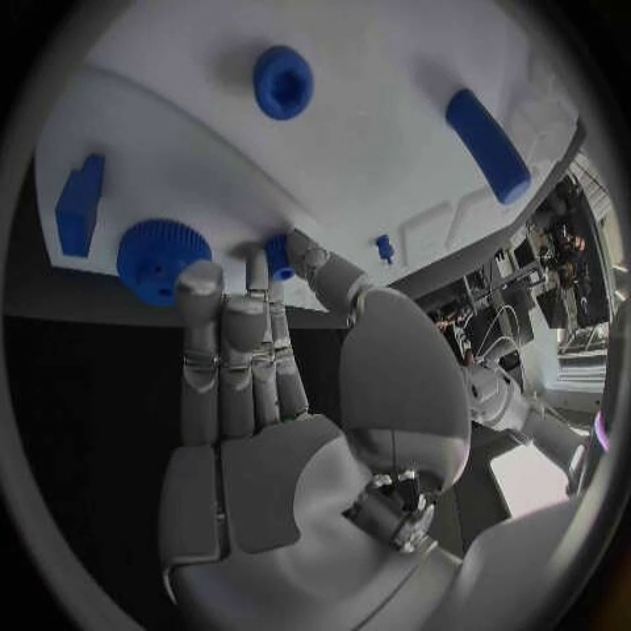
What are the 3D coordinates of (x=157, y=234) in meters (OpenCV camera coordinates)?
(-0.078, -0.032, 0.067)

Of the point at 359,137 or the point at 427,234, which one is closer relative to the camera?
the point at 359,137

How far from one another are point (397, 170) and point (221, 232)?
108mm

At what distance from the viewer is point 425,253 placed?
0.201 meters

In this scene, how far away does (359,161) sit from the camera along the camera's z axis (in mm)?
73

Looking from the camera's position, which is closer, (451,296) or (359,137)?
(359,137)

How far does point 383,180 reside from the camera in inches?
3.48

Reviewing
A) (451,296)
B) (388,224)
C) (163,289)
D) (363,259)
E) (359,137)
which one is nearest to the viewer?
(359,137)

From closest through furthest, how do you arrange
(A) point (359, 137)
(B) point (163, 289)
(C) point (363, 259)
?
(A) point (359, 137) → (B) point (163, 289) → (C) point (363, 259)

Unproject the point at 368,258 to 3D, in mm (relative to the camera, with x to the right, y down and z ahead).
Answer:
(64, -49, 185)

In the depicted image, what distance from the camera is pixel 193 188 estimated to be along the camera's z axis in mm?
64

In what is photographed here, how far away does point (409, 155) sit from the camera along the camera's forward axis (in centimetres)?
7.3

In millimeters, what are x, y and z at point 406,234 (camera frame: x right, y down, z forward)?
(89, -59, 143)

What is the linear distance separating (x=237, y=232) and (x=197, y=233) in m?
0.024

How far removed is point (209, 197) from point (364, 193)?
87mm

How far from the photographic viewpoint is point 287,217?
0.339 ft

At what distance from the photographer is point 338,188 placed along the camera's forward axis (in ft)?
0.288

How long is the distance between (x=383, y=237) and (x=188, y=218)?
15.1 centimetres

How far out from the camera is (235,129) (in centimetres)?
4.2

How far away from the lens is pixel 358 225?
0.421 feet

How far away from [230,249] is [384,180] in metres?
0.104

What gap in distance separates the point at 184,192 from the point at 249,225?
0.042 meters

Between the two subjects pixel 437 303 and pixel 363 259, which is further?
pixel 437 303
